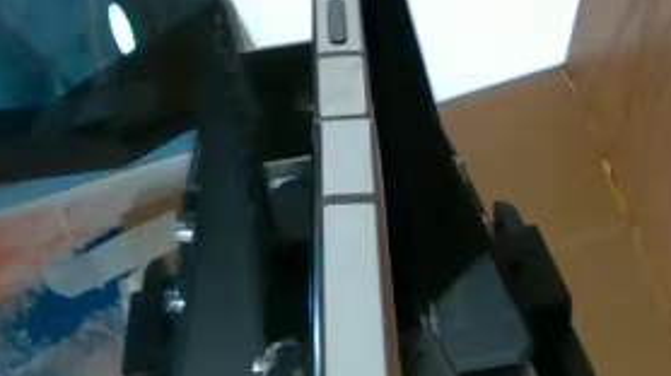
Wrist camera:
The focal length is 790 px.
> What's the as-the-crow-flies distance from the surface at (x=442, y=63) to the surface at (x=95, y=319)?
(A) 48.8 centimetres (B) 33.1 centimetres (C) 22.4 centimetres
A
> Depth to the surface at (x=645, y=71), please.
(A) 198.0 centimetres (B) 71.3 centimetres (C) 330.0 centimetres (D) 118.8 centimetres
B
> I'd like the distance from the camera to the surface at (x=488, y=109).
(A) 27.2 centimetres (B) 50.9 centimetres (C) 95.1 centimetres
C
> what depth is the surface at (x=512, y=25) at
(A) 83.7 centimetres (B) 50.3 centimetres
A
> The surface at (x=95, y=319) is how far from the camera?
(A) 184.0 centimetres (B) 43.8 centimetres (C) 89.8 centimetres (D) 377.1 centimetres
C
> What's the camera's distance to the surface at (x=570, y=85)?
(A) 9.5 centimetres (B) 44.1 centimetres (C) 94.9 centimetres (D) 20.5 centimetres
C
> what's the real distance the surface at (x=512, y=25) to the surface at (x=508, y=54)
(A) 6.3 centimetres (B) 2.9 centimetres
A
> How far is it from the surface at (x=570, y=85) over to the surface at (x=645, y=71)?
(A) 56.9 centimetres (B) 36.7 centimetres (C) 23.7 centimetres
C
